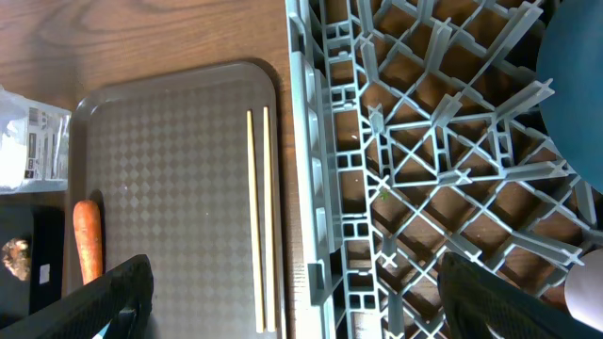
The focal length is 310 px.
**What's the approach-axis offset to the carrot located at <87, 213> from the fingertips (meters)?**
0.248 m.

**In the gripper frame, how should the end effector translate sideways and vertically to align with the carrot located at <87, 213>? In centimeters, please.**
Shift 26.7 cm left and 13.8 cm down.

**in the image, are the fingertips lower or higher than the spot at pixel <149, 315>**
In the image, the fingertips appear higher than the spot at pixel <149, 315>.

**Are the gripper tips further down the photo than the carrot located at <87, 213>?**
Yes.

